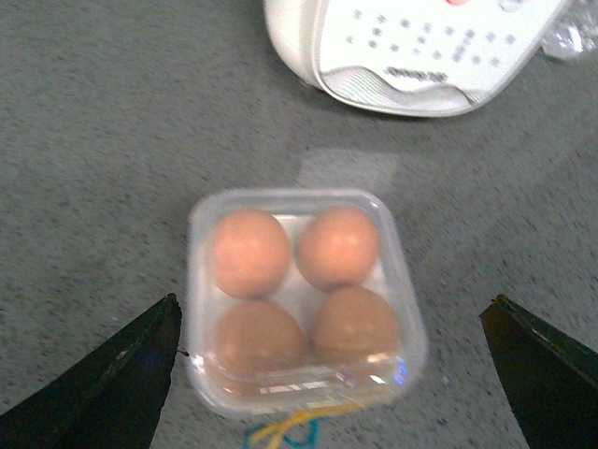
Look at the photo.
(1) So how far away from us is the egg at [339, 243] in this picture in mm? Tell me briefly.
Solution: The camera is 173 mm from the egg at [339, 243].
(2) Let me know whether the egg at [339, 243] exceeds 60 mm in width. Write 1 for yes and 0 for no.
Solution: 0
